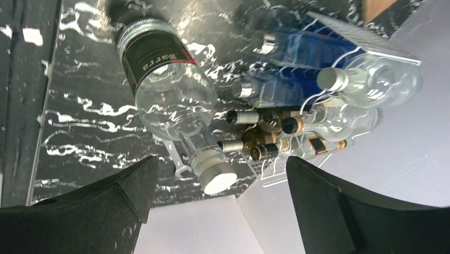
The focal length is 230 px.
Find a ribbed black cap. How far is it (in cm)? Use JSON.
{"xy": [290, 124], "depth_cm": 37.6}
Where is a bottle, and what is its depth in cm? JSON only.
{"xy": [172, 88], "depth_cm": 24.0}
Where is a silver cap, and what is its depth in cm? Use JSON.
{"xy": [217, 177], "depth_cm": 19.8}
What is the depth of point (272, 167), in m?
0.61
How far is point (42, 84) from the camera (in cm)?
31.2
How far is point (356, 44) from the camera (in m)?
0.36
